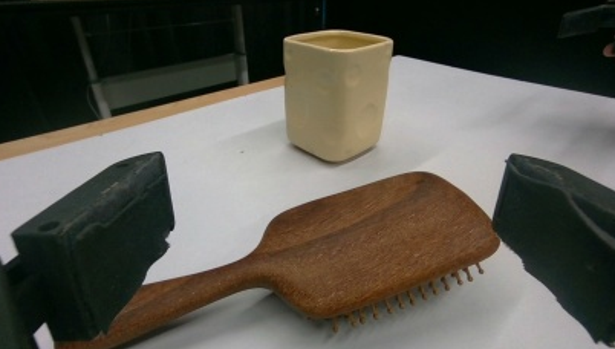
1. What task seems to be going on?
Possibly picking up the hairbrush
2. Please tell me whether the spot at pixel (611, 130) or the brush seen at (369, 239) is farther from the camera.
The spot at pixel (611, 130)
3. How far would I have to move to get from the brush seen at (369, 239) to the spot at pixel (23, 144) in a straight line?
~452 mm
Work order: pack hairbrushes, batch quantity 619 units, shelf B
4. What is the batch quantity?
619 units
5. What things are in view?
Wooden paddle hairbrush, cream cup, white tabletop, dark gripper jaws
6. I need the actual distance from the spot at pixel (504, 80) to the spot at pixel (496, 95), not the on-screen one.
~110 mm
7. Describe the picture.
A brown wooden paddle hairbrush lies bristles-down on a white tabletop between two dark gripper jaws, with a squarish cream cup behind it.
